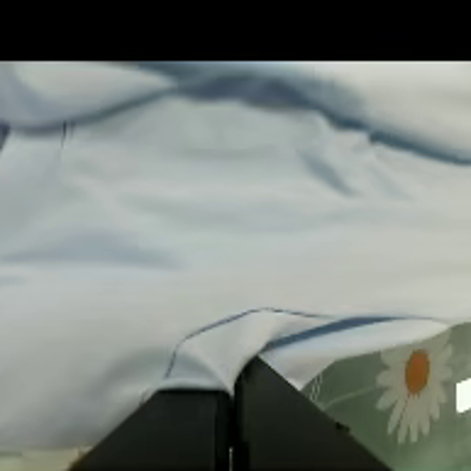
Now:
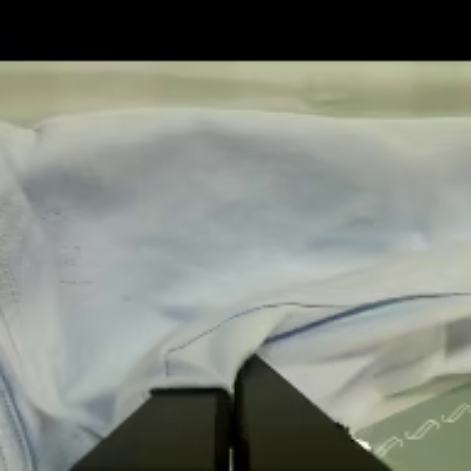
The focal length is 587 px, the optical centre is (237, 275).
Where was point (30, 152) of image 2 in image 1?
out of view
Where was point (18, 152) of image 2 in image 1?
out of view
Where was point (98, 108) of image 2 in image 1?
out of view
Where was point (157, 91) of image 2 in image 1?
out of view
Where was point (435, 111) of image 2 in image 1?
out of view
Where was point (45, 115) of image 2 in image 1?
out of view
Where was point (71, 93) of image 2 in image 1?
out of view
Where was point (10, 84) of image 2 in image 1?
out of view
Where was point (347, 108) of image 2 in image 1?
out of view
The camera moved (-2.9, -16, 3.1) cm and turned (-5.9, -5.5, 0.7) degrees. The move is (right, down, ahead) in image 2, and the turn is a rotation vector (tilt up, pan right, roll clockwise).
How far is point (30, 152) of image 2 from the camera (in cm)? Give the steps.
In image 1: out of view, so can't triangulate
Depth: about 20.6 cm
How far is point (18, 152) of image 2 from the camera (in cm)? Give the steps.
In image 1: out of view, so can't triangulate
Depth: about 20.4 cm
